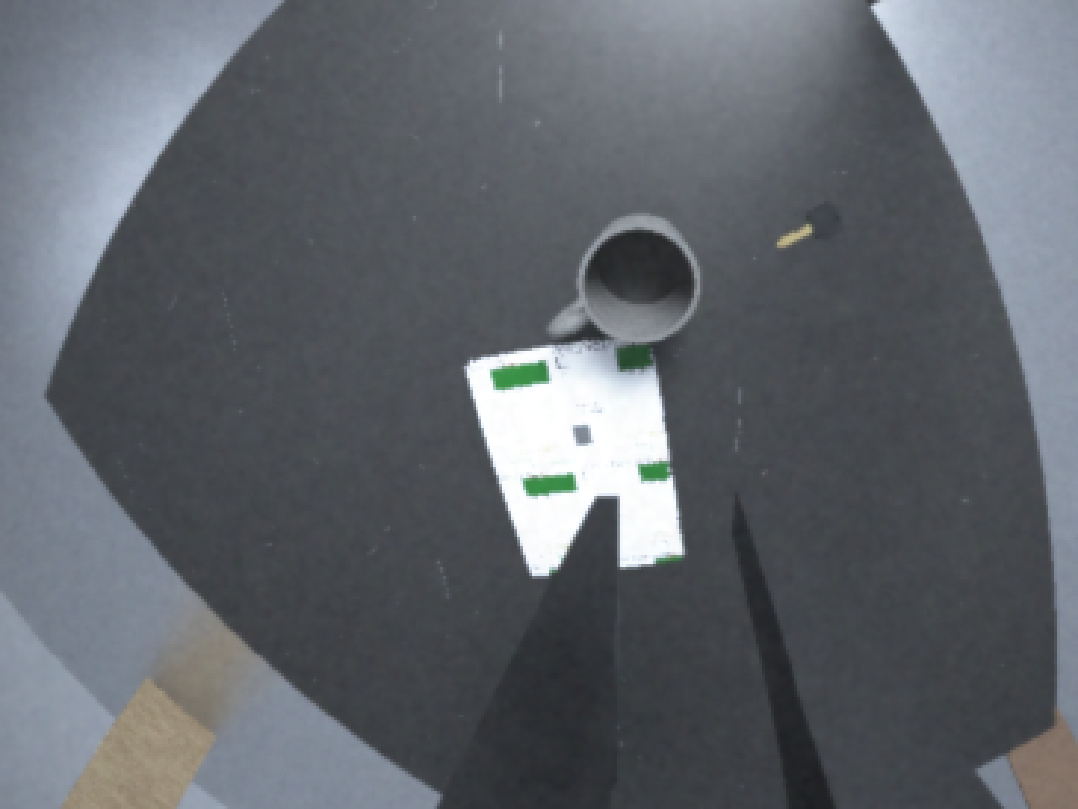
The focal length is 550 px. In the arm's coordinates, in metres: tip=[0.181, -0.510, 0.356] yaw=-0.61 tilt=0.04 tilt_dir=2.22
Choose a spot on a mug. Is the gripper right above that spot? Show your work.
Mug: pixel (633, 281)
Spot straight below the gripper: (657, 271)
Gap right in the picture ≈ -0.016 m
Gap up in the picture ≈ -0.008 m
Picture right, in the arm's axes = (cos(yaw), sin(yaw)) = (cos(-0.61), sin(-0.61)) = (0.820, -0.573)
Picture up, in the arm's axes = (-sin(yaw), cos(yaw)) = (0.573, 0.820)
Move = gap right × picture right + gap up × picture up = -0.016 × (0.820, -0.573) + (-0.008) × (0.573, 0.820) = (-0.018, 0.003) m
New position = tip + move = (0.181, -0.510) + (-0.018, 0.003) = (0.163, -0.507) m
Length of the move = √((-0.018)² + 0.003²) = 0.018 m
Lined up (within 0.02 m)? 0.018 < 0.02, so yes
